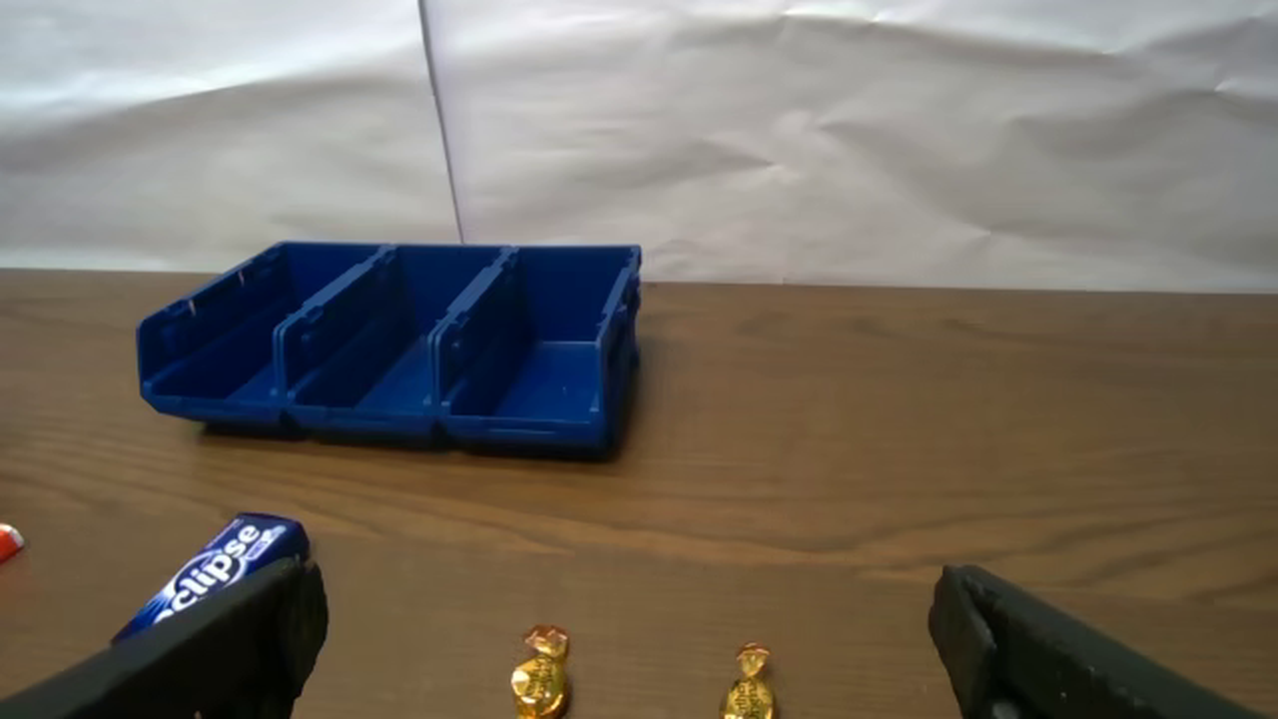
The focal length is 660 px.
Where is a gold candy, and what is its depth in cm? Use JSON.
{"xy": [540, 680], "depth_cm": 26.0}
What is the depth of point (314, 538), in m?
0.347
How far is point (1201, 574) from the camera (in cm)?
30.0
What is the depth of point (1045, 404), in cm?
42.1
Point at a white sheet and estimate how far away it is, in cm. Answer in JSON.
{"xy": [220, 122], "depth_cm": 60.4}
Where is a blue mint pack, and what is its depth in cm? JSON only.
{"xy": [264, 538], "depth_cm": 31.5}
